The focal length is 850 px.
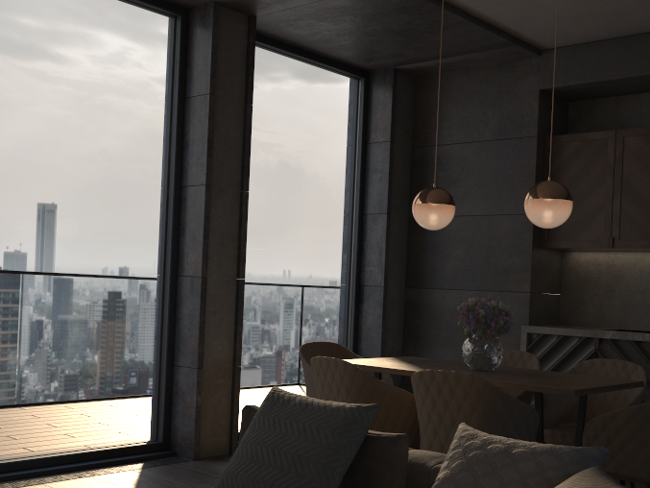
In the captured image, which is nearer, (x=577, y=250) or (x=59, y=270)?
(x=59, y=270)

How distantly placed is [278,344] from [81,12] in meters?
2.73

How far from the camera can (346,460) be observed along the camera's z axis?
9.02 ft

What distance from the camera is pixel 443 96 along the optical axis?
7.11 metres

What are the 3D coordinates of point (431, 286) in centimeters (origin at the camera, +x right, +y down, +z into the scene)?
(89, 36, 704)

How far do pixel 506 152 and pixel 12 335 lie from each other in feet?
12.7

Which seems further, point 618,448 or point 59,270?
point 59,270

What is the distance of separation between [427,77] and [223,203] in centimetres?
243

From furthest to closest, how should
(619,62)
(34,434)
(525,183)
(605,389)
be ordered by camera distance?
(525,183)
(619,62)
(34,434)
(605,389)

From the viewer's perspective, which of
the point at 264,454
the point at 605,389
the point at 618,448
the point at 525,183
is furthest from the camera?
the point at 525,183

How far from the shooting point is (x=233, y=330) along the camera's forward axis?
5799mm

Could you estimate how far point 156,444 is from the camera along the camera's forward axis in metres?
5.59

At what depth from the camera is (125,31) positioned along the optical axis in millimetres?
5508

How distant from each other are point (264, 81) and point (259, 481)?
4120mm

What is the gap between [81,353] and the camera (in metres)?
5.24

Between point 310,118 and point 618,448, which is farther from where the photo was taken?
point 310,118

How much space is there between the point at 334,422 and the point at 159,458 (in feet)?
9.95

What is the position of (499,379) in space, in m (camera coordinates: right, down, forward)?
(0.82, 0.64, 3.94)

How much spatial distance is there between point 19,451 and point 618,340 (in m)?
3.98

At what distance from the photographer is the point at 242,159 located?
5.87 metres

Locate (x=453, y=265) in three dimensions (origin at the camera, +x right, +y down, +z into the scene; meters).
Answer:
(1.05, 0.18, 6.91)

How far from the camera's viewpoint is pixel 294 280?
21.7 feet

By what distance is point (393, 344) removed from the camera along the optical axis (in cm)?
711
